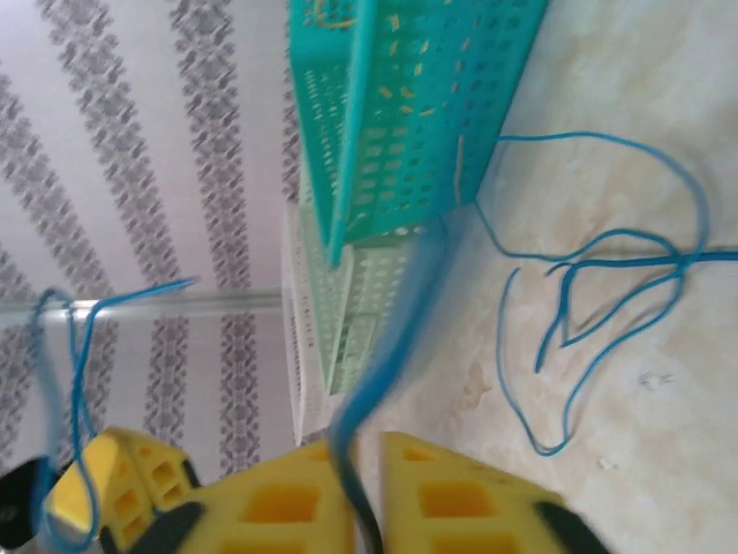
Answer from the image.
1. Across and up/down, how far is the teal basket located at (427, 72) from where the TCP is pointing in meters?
right by 0.027 meters, up by 0.069 meters
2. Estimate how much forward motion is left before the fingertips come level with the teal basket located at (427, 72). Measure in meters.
about 0.166 meters
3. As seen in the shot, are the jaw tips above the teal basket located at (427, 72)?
no
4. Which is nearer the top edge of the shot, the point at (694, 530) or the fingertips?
the fingertips
